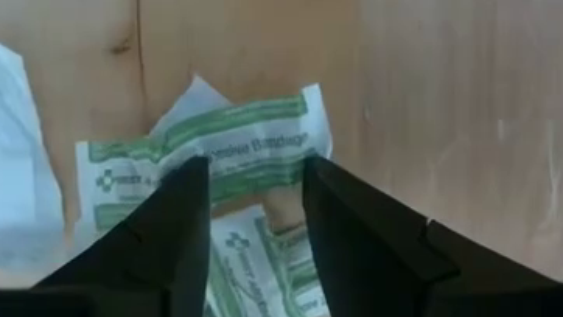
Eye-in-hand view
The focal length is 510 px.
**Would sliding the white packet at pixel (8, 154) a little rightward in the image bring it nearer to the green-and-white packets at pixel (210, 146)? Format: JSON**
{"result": "yes"}

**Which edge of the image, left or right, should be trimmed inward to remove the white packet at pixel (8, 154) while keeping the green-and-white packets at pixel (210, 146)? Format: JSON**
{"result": "left"}

